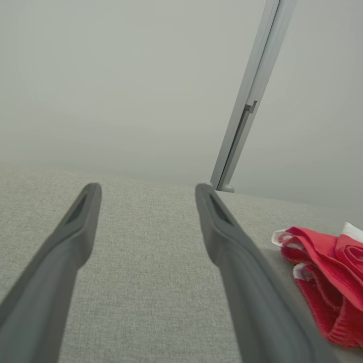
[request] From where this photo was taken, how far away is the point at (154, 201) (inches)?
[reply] 15.1 inches
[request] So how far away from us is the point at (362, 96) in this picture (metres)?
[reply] 0.720 metres
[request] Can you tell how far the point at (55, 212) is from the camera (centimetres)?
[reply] 30.9 centimetres
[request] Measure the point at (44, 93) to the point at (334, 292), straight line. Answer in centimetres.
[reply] 72.4 centimetres
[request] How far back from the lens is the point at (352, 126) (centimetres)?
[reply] 76.2 centimetres
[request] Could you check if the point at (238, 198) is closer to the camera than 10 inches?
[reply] No
